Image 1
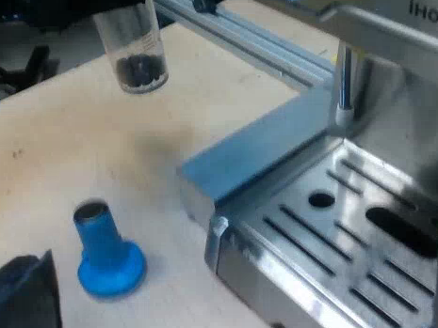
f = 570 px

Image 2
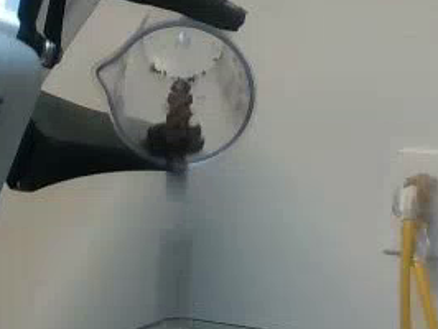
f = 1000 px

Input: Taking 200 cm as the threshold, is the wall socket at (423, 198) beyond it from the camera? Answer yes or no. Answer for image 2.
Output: No.
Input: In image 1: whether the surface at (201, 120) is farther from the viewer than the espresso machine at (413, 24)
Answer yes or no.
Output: Yes.
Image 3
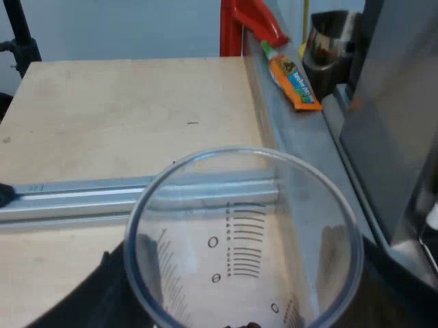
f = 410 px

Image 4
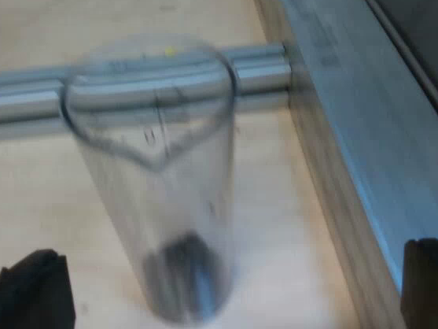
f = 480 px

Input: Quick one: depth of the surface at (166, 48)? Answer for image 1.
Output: 69.0 cm.
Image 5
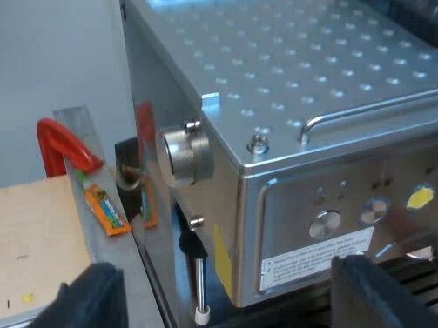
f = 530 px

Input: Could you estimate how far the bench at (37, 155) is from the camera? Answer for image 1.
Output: 56.9 cm.
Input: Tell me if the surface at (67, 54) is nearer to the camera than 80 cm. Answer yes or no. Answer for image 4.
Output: Yes.
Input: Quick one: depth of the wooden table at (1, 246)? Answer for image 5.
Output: 62.8 cm.
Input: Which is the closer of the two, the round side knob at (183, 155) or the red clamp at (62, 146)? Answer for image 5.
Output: The round side knob.
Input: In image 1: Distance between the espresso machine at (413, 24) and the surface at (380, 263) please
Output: 19.9 cm.
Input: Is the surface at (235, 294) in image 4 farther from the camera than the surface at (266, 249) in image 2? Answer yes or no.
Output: No.
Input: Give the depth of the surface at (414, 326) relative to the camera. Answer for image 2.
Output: 112.6 cm.
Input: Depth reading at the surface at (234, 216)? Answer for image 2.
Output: 125.1 cm.
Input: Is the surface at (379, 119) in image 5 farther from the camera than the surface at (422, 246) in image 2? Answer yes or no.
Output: No.
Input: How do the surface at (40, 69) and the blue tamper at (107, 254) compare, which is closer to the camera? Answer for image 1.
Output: The blue tamper at (107, 254).
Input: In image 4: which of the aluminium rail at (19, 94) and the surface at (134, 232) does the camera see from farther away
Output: The aluminium rail at (19, 94).
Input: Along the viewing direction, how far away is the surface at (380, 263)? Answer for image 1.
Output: 35.6 cm.
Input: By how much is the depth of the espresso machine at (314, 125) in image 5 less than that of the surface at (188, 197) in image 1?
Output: 21.3 cm.
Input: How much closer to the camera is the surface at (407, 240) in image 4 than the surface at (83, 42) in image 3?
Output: 89.3 cm.
